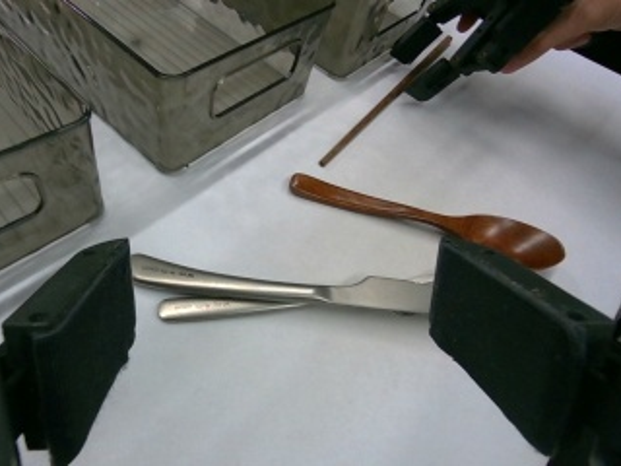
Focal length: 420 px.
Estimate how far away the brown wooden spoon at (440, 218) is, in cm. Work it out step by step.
True size: about 18.0 cm
Edge pixels: (297, 174), (564, 256)
Size in pixels = sqrt((564 - 297)^2 + (256 - 174)^2) = 279 px
Distance = focal length * true size / size in pixels = 420 * 18.0 / 279 = 27.1 cm
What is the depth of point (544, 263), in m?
0.267
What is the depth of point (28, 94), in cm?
25.2
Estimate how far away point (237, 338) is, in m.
0.224
